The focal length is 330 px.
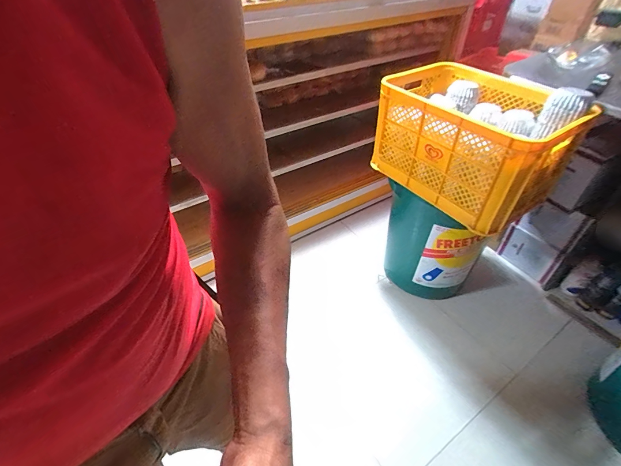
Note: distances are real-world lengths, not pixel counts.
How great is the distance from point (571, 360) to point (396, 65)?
1.307 metres

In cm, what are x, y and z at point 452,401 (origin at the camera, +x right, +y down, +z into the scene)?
(46.6, 55.3, 108.3)

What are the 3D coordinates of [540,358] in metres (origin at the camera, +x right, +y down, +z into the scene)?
(0.819, 0.447, 1.177)

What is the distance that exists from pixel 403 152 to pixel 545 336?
2.921ft

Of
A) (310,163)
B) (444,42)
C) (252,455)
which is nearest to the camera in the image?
(252,455)

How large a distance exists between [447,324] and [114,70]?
1.386 m

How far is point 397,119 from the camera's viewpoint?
101.8cm

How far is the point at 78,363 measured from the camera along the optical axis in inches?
9.05

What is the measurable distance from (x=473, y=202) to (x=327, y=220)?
914 mm

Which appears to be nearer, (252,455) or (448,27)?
(252,455)

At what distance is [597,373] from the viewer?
43.09 inches

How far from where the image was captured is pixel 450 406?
1.071m

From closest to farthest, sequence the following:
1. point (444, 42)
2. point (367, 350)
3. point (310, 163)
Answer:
point (367, 350)
point (444, 42)
point (310, 163)

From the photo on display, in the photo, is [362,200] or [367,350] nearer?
[367,350]

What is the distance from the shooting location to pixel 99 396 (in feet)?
0.834

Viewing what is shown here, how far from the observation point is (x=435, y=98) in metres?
1.136

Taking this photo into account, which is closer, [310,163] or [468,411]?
[468,411]

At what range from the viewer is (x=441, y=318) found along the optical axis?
1331 millimetres

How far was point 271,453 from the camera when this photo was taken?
9.42 inches

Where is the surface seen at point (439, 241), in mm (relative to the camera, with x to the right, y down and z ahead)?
(449, 29, 1151)

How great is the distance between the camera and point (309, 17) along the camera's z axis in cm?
129.9

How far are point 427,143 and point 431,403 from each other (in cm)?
83.1

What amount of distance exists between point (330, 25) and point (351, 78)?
0.926 ft
